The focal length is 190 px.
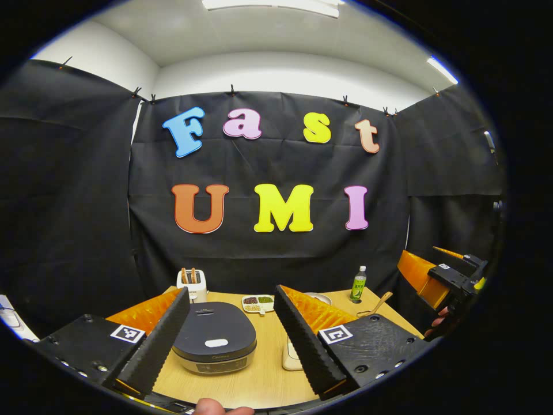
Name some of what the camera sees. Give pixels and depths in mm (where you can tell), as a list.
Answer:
- table [268, 380]
- white toaster [192, 284]: 570 mm
- rice cooker [215, 344]: 245 mm

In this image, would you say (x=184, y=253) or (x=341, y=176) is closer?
(x=184, y=253)

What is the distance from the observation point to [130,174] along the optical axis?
77.7 centimetres

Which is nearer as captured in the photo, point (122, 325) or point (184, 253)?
point (122, 325)

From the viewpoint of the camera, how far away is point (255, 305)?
699 millimetres

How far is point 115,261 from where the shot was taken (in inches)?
25.24

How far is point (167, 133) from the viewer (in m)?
0.837

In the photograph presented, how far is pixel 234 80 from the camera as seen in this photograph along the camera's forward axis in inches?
39.13

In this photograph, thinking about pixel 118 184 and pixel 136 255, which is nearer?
pixel 118 184

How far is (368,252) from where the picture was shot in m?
0.969

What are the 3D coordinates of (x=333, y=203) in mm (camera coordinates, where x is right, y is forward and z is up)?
(325, 1006, 24)

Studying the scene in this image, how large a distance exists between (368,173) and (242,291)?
1.058 metres

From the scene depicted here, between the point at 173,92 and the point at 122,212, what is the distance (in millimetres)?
974

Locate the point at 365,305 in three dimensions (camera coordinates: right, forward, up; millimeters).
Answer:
(444, 672, -499)

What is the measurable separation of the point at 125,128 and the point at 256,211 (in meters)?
0.940

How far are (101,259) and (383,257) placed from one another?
153.9cm

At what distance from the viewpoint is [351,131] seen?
100.9cm

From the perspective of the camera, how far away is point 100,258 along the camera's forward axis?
0.550m
